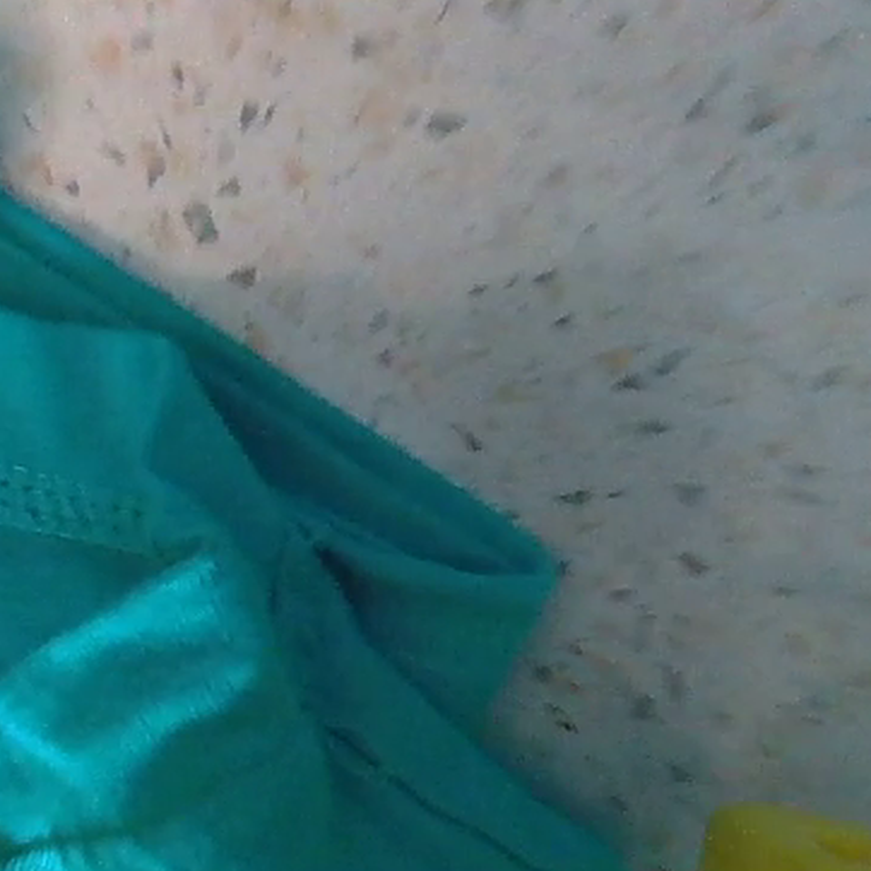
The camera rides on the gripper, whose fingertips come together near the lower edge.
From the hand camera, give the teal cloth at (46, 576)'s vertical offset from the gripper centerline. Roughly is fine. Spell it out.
two centimetres up

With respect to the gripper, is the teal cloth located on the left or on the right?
left

